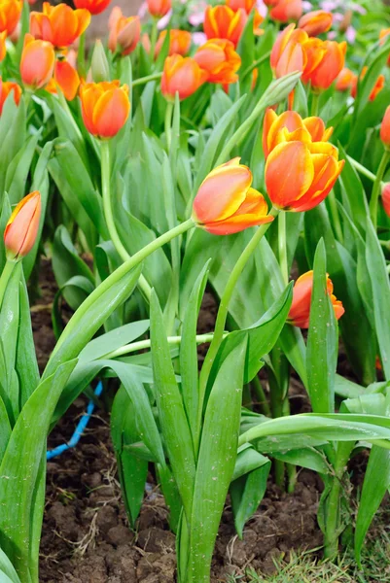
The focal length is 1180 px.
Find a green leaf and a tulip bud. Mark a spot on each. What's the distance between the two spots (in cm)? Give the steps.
Green leaf: at (322, 340), depth ≈ 133.4 cm
Tulip bud: at (229, 201), depth ≈ 119.2 cm
Gap across the image ≈ 18.3 cm
Depth gap = 133.4 - 119.2 = 14.2 cm
Straight-line distance = √(gap across the image² + depth gap²) = √(18.3² + 14.2²) = 23.2 cm
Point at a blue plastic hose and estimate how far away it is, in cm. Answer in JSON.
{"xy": [78, 428], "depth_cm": 171.3}
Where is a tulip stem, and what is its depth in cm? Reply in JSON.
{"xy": [224, 317], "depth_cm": 123.2}
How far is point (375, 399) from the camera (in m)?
1.35
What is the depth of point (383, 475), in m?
1.33
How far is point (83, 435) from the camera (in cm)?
174.8
